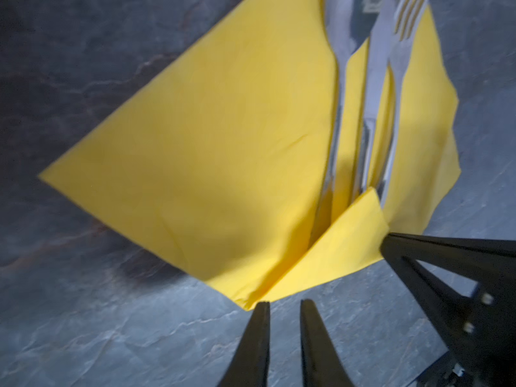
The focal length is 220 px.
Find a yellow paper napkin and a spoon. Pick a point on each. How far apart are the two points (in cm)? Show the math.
Yellow paper napkin: at (198, 171), depth ≈ 9.5 cm
Spoon: at (351, 16), depth ≈ 10.8 cm
Gap in the image plane ≈ 10.2 cm
Depth gap = 10.8 - 9.5 = 1.3 cm
Total distance = √(gap in the image plane² + depth gap²) = √(10.2² + 1.3²) = 10.3 cm
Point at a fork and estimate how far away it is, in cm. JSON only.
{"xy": [409, 16], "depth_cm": 13.0}
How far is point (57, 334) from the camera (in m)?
0.089
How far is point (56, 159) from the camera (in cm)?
7.7
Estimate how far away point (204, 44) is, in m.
0.087
